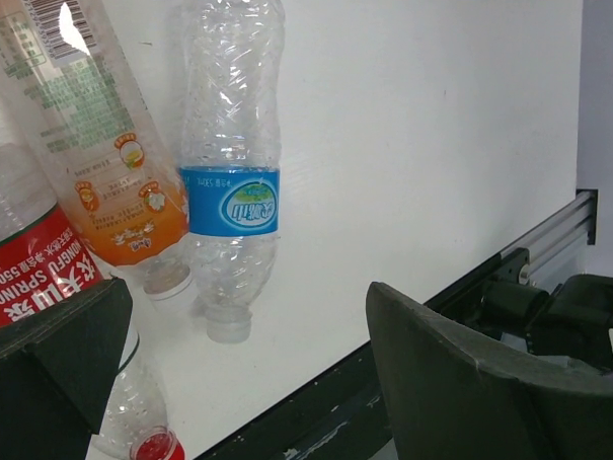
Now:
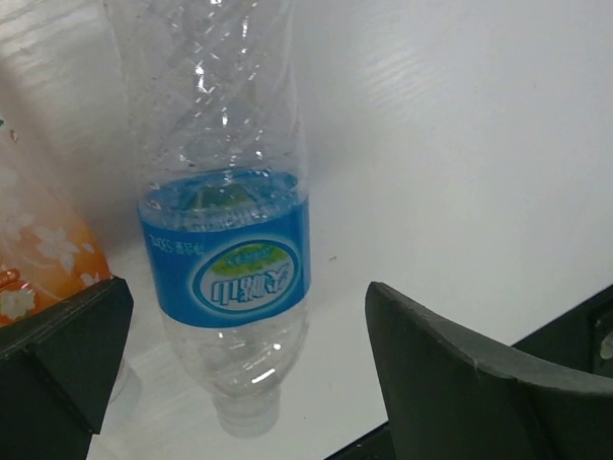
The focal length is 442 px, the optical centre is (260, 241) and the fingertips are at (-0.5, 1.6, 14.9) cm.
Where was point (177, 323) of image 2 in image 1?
[205, 237]
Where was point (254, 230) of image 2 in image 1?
[259, 176]
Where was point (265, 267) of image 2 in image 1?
[262, 200]
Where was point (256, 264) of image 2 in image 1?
[258, 197]
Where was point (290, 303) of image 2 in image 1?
[270, 227]
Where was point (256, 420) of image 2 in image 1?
[234, 328]
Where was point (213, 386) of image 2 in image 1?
[213, 287]
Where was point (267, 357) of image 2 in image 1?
[248, 269]
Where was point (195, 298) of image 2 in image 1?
[222, 216]
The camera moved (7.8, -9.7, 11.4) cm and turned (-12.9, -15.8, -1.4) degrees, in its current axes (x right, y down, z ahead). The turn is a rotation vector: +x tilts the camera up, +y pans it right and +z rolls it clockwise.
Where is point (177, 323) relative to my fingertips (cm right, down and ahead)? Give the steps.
In image 1: (205, 237)
Lens distortion: small
Without the rotation = (205, 237) rotated by (12.9, 15.8, 1.4) degrees = (330, 135)
Disparity in y = 135 − 323 = -188 px
Pixels from centre = 135 − 241 = -106 px
Depth = (focal length × move down − pixels from centre × move ahead) / disparity = (442 × (-9.7) − (-106) × 11.4) / (-188) = (-4287.4 − (-1208.4)) / (-188) = -3079 / (-188) = 16.4 cm
Right of the camera = (x − centre x) × depth / focal length = (177 − 260) × 16.4 / 442 = -3.1 cm
Down from the camera = (y − centre y) × depth / focal length = (323 − 241) × 16.4 / 442 = 3.0 cm
From the fingertips = (right, down, depth) − fingertips = (-3.1, 3.0, 16.4) − (-0.5, 1.6, 14.9) = (-2.6, 1.4, 1.5) cm
Between the fingers? no
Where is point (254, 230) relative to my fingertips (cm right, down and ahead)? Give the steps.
In image 1: (259, 176)
Lens distortion: small
Without the rotation = (259, 176) rotated by (12.9, 15.8, 1.4) degrees = (392, 65)
Disparity in y = 65 − 230 = -165 px
Pixels from centre = 65 − 241 = -176 px
Depth = (focal length × move down − pixels from centre × move ahead) / disparity = (442 × (-9.7) − (-176) × 11.4) / (-165) = (-4287.4 − (-2006.4)) / (-165) = -2281 / (-165) = 13.8 cm
Right of the camera = (x − centre x) × depth / focal length = (254 − 260) × 13.8 / 442 = -0.2 cm
Down from the camera = (y − centre y) × depth / focal length = (230 − 241) × 13.8 / 442 = -0.3 cm
From the fingertips = (right, down, depth) − fingertips = (-0.2, -0.3, 13.8) − (-0.5, 1.6, 14.9) = (0.3, -1.9, -1.1) cm
Between the fingers? no
